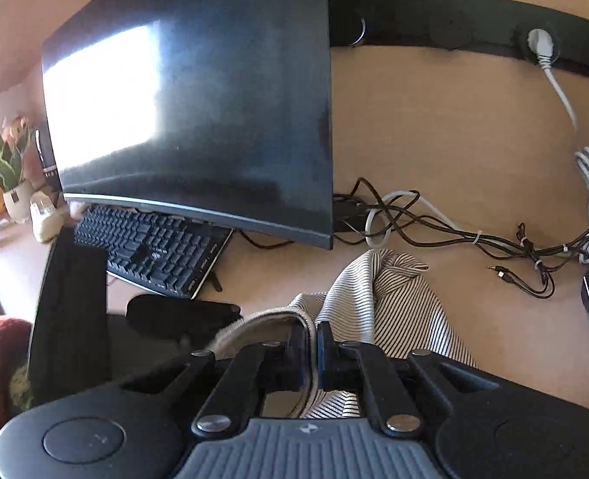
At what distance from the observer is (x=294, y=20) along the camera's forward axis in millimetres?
255

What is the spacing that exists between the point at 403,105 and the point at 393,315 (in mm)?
304

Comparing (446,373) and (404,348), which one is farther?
(404,348)

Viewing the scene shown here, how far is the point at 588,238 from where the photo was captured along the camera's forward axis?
0.342m

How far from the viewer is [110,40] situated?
1.228 feet

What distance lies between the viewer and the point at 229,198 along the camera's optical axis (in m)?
0.403

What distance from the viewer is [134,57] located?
36.8 centimetres

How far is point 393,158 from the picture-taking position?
1.598ft

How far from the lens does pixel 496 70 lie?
0.331m

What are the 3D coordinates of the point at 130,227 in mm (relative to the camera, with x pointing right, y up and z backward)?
(-303, 24, -547)

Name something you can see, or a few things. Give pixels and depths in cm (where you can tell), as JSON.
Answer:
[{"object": "striped garment", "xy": [396, 305], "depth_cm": 34.1}, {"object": "dark monitor", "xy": [201, 107], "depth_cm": 35.7}, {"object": "tan desk", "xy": [456, 141], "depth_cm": 42.0}, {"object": "cables", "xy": [456, 228]}]

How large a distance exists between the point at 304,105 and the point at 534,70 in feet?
1.056

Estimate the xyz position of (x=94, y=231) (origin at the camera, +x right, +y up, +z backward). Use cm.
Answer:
(-41.7, 1.9, -58.4)

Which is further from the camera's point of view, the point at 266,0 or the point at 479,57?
the point at 479,57

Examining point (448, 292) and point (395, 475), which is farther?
point (448, 292)

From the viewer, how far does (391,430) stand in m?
0.052

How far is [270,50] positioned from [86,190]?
545 millimetres

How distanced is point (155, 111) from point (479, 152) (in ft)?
1.524
